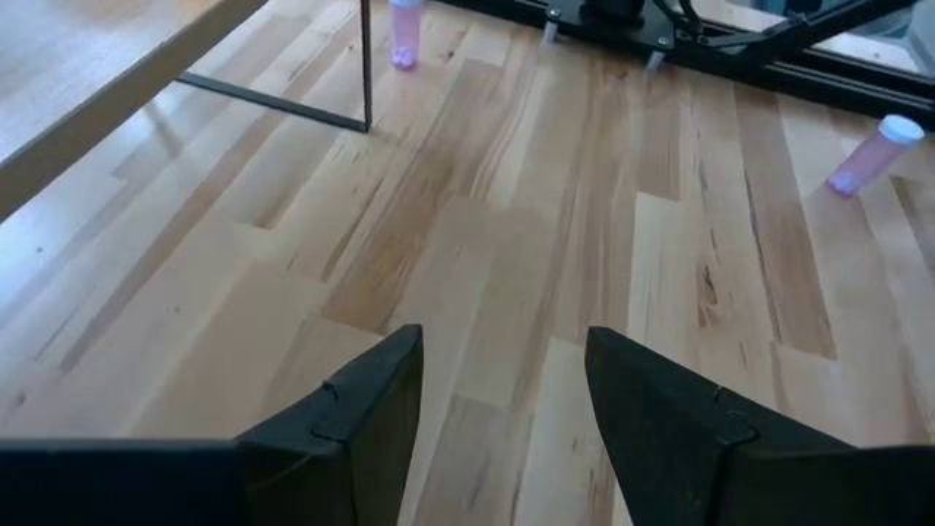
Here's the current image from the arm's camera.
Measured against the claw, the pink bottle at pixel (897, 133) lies right.
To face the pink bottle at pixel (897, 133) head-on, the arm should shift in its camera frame up.
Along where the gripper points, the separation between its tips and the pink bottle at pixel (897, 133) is 25.7 cm.
